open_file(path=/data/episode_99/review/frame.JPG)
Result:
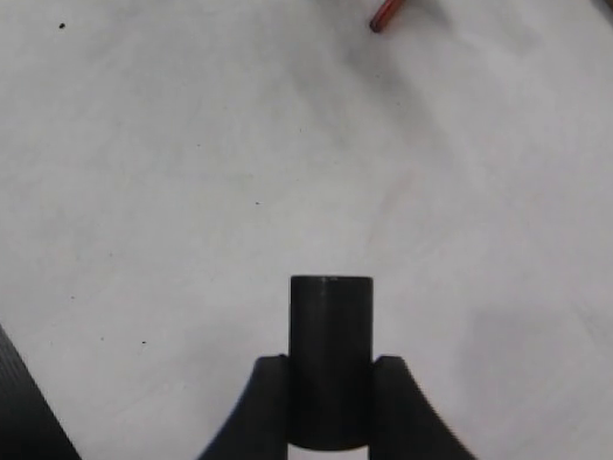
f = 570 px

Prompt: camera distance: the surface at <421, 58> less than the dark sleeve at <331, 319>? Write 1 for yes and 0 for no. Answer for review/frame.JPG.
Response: 0

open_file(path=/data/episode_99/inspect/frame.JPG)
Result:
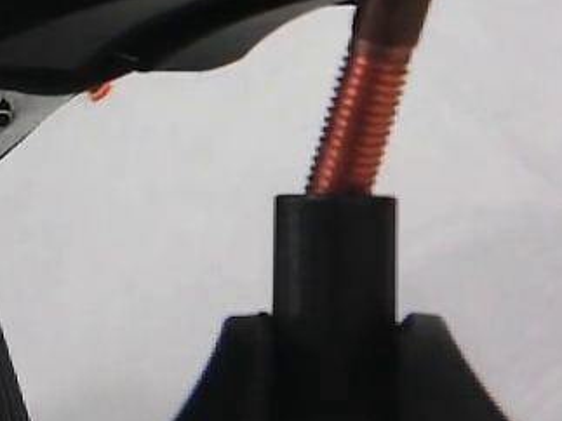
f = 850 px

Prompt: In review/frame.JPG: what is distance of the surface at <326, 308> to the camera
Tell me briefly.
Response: 11.2 centimeters from the camera.

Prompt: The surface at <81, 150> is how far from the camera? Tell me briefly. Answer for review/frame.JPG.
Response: Around 35.3 centimeters.

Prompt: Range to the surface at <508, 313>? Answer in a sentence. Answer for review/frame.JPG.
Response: It's 36.6 centimeters away.

